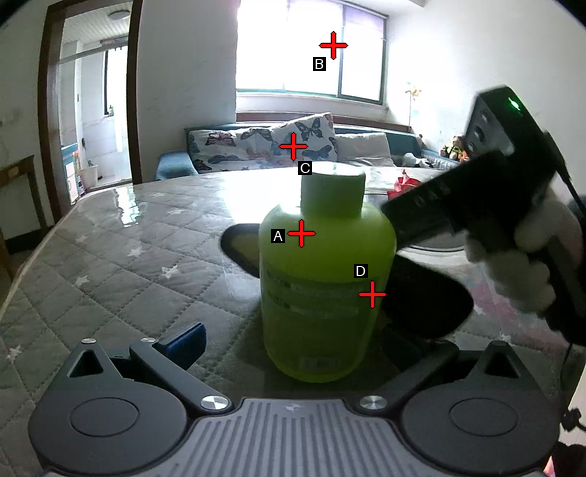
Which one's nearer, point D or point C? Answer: Point D.
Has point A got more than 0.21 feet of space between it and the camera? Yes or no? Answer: Yes.
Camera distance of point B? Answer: Approx. 7.6 feet.
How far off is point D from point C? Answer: Approx. 6.2 feet.
